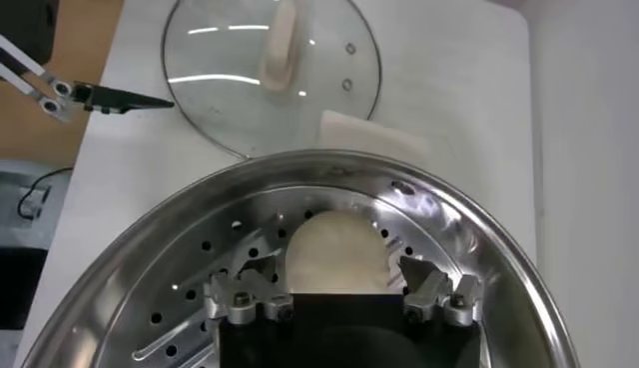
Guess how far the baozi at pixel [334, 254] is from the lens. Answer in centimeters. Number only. 21.3
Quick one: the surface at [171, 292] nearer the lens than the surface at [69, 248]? yes
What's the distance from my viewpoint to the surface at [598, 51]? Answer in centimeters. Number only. 43.7
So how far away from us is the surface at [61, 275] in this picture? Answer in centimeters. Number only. 34.2
